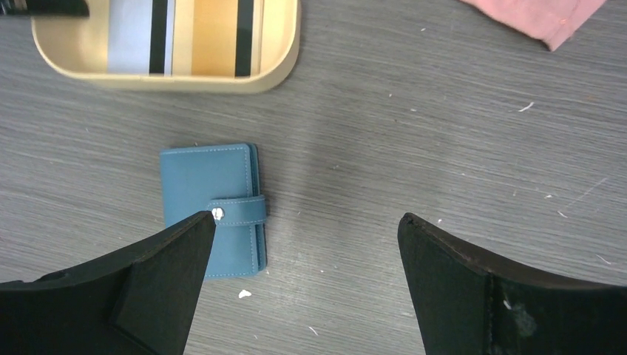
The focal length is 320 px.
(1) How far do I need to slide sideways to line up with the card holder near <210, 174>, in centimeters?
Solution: 7.4 left
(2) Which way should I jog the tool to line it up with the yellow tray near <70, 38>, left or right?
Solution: left
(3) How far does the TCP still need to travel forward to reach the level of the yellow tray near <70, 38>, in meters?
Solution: 0.170
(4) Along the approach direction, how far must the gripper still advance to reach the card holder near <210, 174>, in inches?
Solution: 3.2
